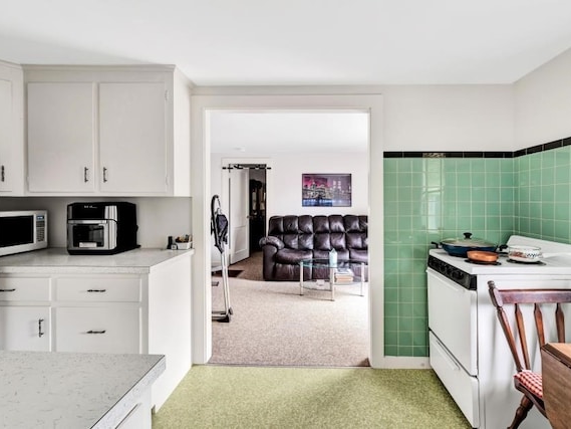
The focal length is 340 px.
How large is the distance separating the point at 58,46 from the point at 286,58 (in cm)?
140

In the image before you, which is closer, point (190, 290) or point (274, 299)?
point (190, 290)

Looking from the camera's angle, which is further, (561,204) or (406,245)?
(406,245)

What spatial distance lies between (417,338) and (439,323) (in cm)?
35

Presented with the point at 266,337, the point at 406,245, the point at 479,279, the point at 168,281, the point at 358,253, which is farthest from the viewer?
the point at 358,253

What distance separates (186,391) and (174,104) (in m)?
2.00

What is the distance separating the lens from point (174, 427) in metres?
1.98

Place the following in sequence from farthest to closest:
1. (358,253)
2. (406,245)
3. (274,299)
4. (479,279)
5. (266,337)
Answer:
(358,253), (274,299), (266,337), (406,245), (479,279)

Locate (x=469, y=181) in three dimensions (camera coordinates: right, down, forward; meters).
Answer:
(1.44, -0.26, 2.62)

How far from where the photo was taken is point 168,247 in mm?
2641

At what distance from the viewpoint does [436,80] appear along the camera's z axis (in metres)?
2.55

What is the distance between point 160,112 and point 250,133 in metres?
2.49

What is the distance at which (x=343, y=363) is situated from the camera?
9.01 ft

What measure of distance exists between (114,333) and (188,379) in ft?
2.61

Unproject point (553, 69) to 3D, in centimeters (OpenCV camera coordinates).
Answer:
(174, -94, 218)

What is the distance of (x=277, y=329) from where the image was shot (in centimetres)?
350

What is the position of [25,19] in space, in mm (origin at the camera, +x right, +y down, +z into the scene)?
(-1349, -1010, 1736)

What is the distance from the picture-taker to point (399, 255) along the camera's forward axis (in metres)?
2.65

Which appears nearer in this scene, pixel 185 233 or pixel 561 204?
pixel 561 204

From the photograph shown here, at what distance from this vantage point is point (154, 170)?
2348 mm

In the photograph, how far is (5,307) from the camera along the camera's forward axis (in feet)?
6.56

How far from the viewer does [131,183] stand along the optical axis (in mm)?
2362

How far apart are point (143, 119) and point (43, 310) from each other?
1.36 metres
